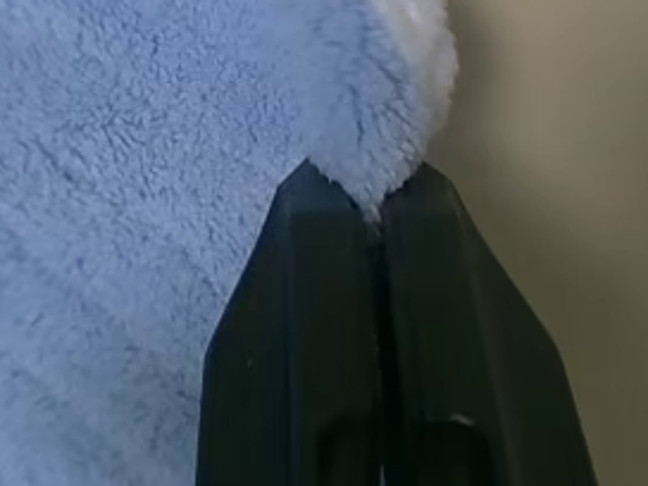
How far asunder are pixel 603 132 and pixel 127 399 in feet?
0.27

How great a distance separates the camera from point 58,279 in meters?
0.14

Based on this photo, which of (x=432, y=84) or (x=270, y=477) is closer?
(x=270, y=477)

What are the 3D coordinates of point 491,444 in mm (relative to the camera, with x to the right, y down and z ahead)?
(14, 17, 83)

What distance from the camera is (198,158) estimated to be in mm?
133

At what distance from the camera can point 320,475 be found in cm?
8.3

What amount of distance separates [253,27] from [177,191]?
26 millimetres

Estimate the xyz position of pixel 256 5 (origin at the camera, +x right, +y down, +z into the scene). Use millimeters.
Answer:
(-9, -32, 125)

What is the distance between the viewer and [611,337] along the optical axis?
5.85 inches

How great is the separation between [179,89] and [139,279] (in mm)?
29

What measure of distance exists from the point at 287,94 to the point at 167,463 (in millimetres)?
59

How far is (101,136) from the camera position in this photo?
0.13 m

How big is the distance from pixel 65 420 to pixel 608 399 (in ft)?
0.28

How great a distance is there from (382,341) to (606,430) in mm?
67

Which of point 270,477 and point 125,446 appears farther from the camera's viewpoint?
point 125,446

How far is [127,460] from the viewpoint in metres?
0.15

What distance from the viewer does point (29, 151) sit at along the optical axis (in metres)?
0.14

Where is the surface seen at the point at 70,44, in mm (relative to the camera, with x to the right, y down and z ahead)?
(-37, -29, 132)

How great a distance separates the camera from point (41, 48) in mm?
132

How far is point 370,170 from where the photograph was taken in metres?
0.12

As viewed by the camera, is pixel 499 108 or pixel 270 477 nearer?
pixel 270 477
